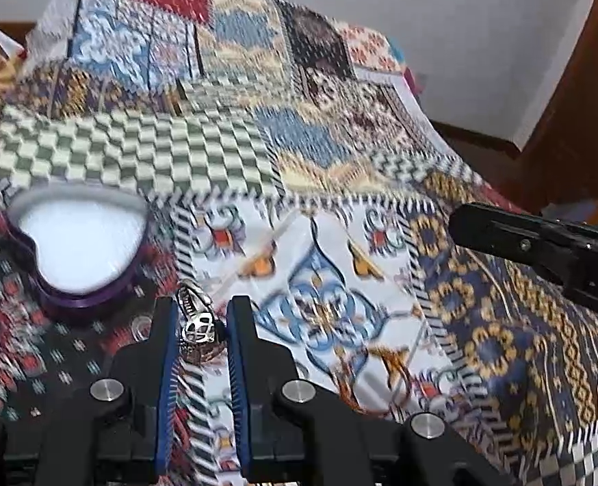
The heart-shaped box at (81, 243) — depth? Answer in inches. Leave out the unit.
9.6
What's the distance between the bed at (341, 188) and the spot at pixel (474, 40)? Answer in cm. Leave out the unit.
179.1
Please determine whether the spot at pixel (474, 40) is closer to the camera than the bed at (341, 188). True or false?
false
